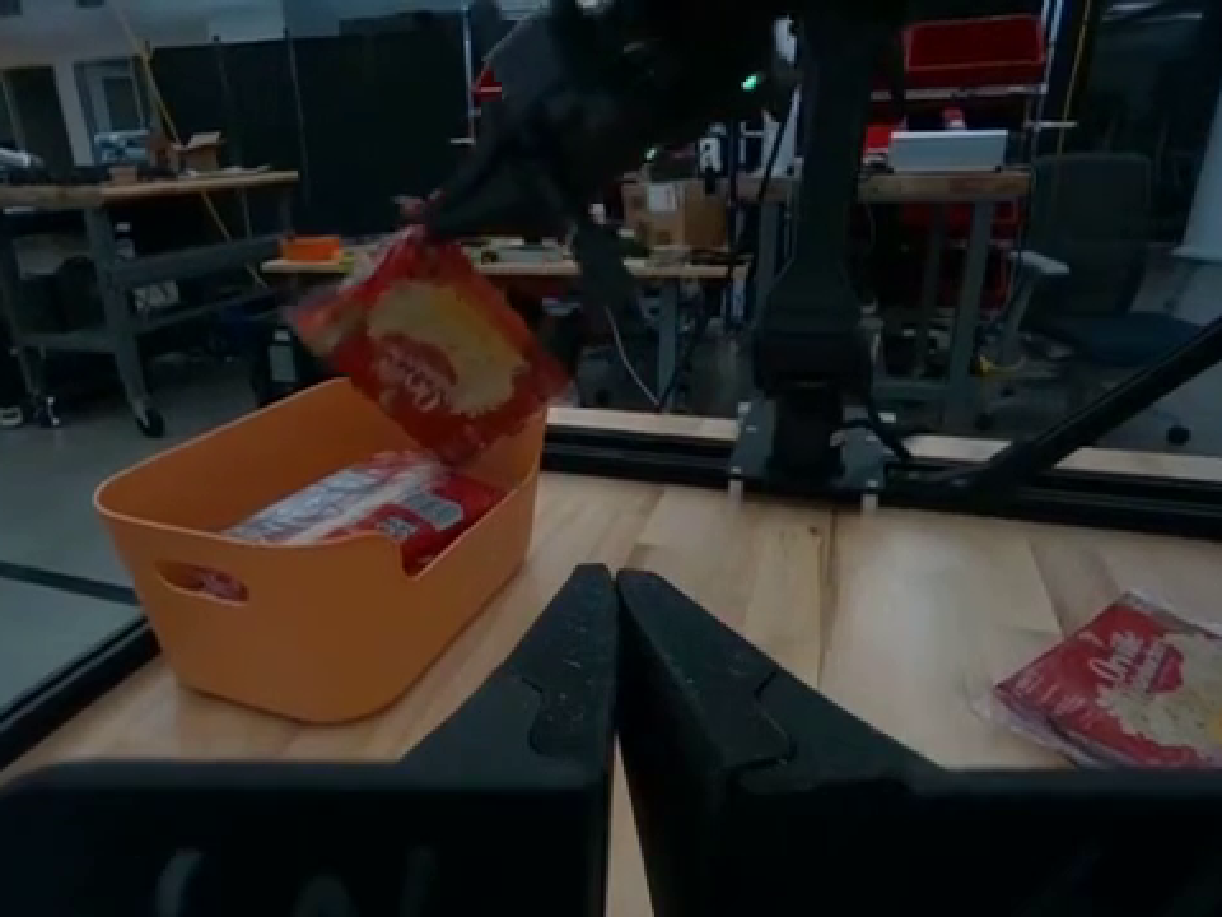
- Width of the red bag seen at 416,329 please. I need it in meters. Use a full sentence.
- Measured across, the red bag seen at 416,329 comes to 0.134 meters.
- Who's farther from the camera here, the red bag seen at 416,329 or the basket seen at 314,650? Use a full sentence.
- Of the pair the red bag seen at 416,329 and the basket seen at 314,650, the one farther out is the red bag.
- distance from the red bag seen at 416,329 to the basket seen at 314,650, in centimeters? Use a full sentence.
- Measured point to point, the red bag seen at 416,329 and the basket seen at 314,650 are 19.6 centimeters apart.
